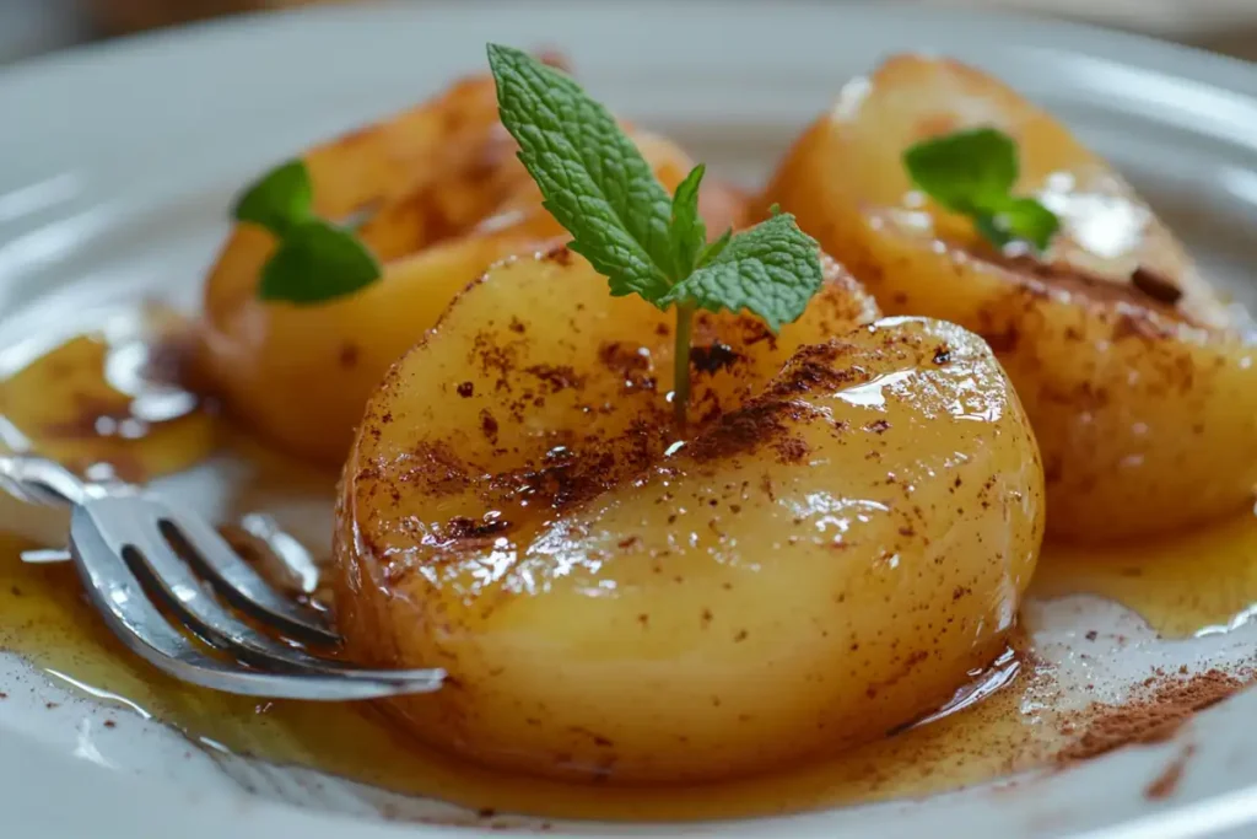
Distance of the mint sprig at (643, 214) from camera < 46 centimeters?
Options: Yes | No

Yes

